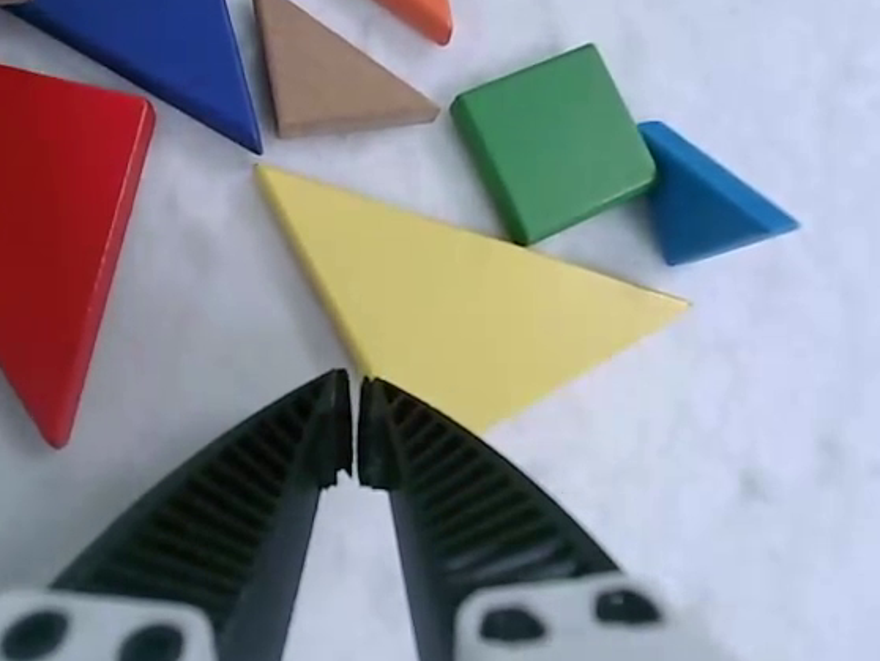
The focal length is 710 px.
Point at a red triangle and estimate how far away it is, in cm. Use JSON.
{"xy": [11, 166], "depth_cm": 13.6}
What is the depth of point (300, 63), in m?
0.153
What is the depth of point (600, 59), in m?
0.160
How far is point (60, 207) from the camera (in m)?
0.136
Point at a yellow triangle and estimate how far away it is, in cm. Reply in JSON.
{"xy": [473, 322], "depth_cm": 15.2}
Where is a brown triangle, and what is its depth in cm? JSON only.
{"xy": [330, 90], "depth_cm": 14.9}
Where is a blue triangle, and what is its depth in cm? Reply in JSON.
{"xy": [141, 8], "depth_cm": 14.4}
